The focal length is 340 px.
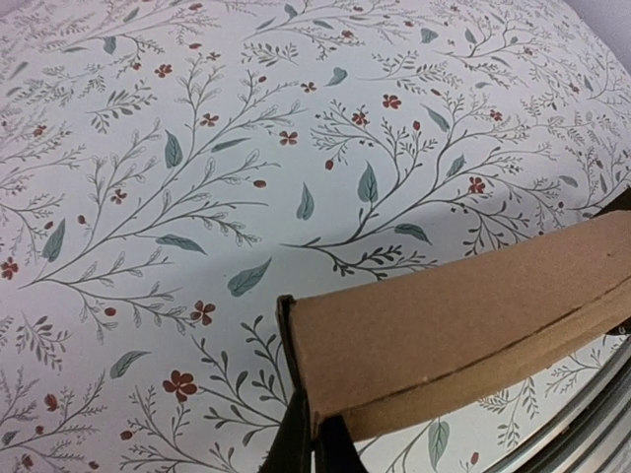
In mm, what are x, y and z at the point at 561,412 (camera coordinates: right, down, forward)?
(186, 135, 178)

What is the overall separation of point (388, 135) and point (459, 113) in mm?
77

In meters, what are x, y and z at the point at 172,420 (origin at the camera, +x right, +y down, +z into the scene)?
(-0.082, 0.110, 0.163)

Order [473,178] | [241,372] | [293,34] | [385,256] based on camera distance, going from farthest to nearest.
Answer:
[293,34] > [473,178] > [385,256] > [241,372]

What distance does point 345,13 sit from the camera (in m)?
0.299

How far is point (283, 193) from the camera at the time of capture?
219 mm

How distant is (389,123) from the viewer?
0.813 ft

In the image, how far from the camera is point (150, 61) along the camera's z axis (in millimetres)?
256

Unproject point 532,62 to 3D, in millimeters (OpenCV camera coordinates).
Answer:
(266, -204, 311)

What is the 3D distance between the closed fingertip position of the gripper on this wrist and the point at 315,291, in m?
0.107

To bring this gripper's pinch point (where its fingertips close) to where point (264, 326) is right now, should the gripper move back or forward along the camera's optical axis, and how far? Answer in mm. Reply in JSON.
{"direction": "forward", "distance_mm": 96}

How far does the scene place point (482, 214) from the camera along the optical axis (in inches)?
8.95

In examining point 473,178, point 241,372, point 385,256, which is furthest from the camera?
point 473,178

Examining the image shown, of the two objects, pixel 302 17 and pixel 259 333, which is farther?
pixel 302 17

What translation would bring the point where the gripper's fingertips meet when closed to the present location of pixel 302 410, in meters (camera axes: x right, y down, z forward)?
(-0.003, -0.013, -0.024)

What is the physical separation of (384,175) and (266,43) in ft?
0.541

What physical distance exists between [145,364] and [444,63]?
1.150 ft

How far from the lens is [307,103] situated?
24.8cm

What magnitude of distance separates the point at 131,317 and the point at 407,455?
0.616 feet

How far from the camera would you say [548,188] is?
9.59 inches

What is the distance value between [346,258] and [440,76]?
20.1cm

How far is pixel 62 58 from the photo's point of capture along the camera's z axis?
0.257 m

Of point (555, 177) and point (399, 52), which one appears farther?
point (399, 52)

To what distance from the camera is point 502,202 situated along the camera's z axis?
23.3 cm

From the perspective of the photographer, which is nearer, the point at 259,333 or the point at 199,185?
the point at 259,333

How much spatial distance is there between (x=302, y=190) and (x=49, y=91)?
0.274 metres

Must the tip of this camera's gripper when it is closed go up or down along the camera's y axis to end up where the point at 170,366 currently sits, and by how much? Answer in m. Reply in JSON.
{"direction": "down", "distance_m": 0.026}
